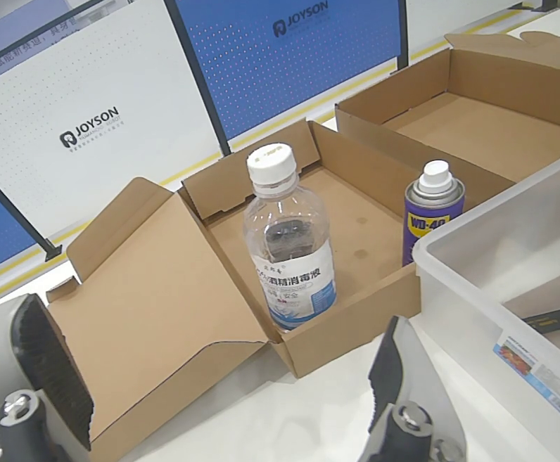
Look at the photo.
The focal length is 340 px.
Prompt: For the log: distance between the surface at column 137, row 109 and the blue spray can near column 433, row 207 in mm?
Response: 2306 mm

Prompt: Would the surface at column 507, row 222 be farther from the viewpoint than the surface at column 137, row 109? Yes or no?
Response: No

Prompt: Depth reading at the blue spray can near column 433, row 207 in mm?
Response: 295 mm

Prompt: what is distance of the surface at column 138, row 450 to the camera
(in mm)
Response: 265 mm

